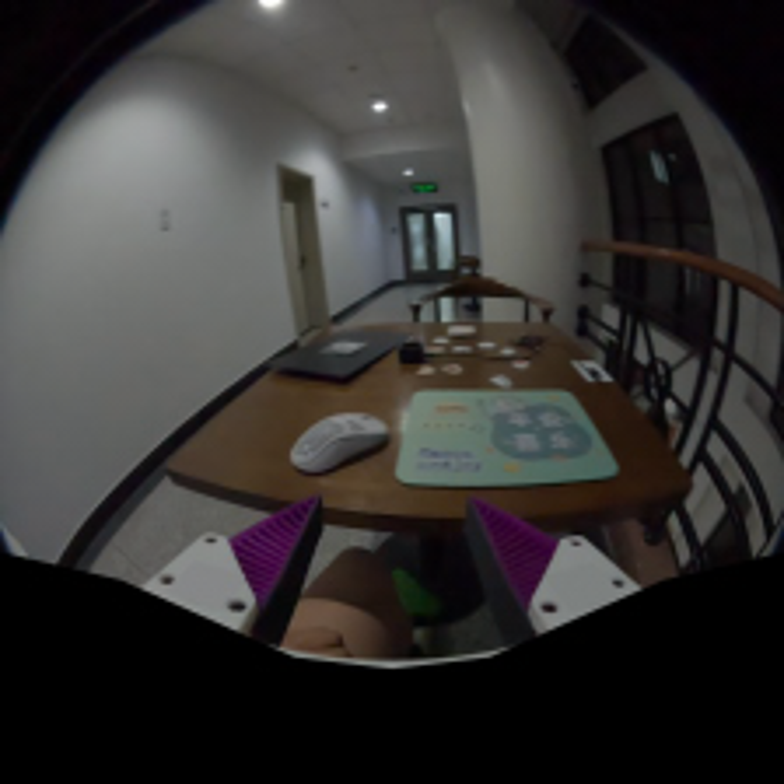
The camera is 22 cm above the table.
